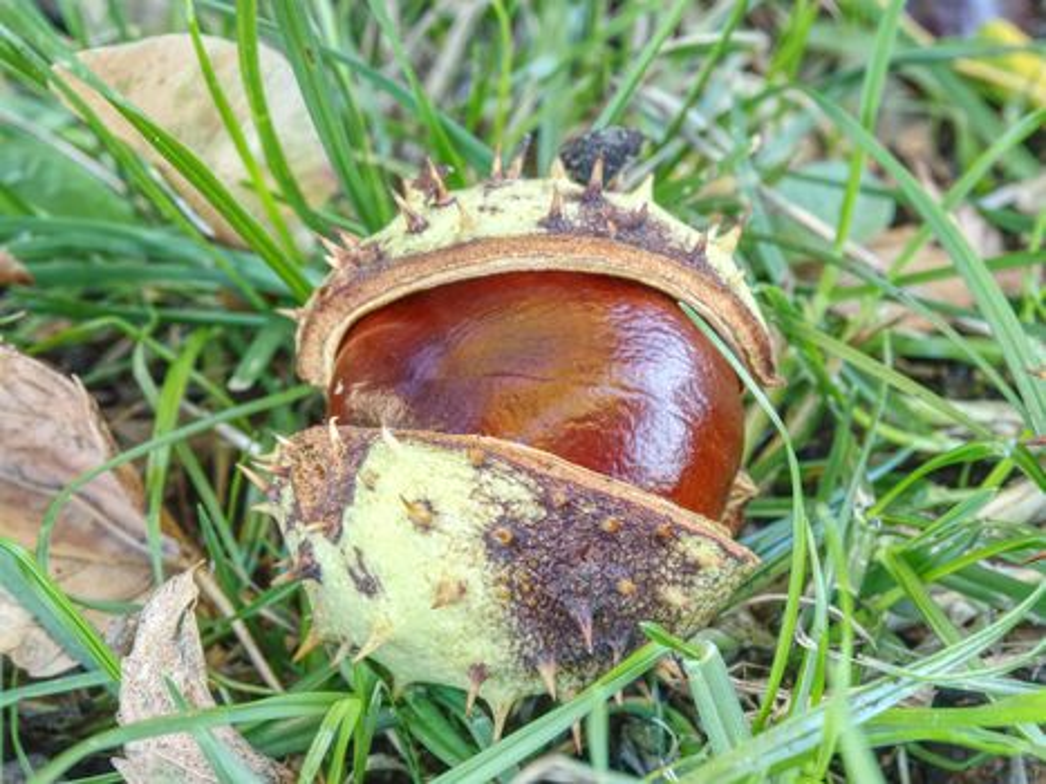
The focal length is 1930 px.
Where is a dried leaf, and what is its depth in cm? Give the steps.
Location: (202, 124)
Edge pixels: (86, 50), (332, 193)
Apparent span = sqrt((332 - 86)^2 + (193 - 50)^2) = 285 px
Actual span: about 3.4 cm
Distance = focal length * actual span / apparent span = 1930 * 3.4 / 285 = 23.0 cm
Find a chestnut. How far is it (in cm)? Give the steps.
Location: (520, 435)
Edge pixels: (426, 682), (614, 193)
Apparent span = sqrt((614 - 426)^2 + (682 - 193)^2) = 524 px
Actual span: about 5.0 cm
Distance = focal length * actual span / apparent span = 1930 * 5.0 / 524 = 18.4 cm
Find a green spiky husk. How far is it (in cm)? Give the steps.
Location: (491, 558)
Edge pixels: (276, 514), (724, 599)
Apparent span = sqrt((724 - 276)^2 + (599 - 514)^2) = 456 px
Actual span: about 4.2 cm
Distance = focal length * actual span / apparent span = 1930 * 4.2 / 456 = 17.8 cm
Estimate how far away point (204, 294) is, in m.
0.246
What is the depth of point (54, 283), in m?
0.237
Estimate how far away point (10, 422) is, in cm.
21.1
